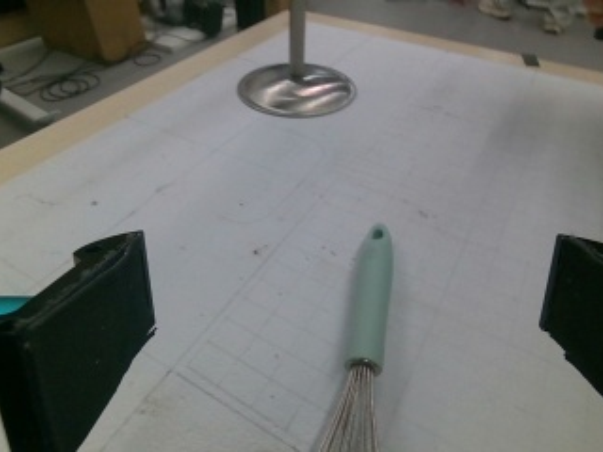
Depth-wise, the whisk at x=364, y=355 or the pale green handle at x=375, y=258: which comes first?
The whisk
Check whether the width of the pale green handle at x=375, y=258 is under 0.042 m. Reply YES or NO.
YES
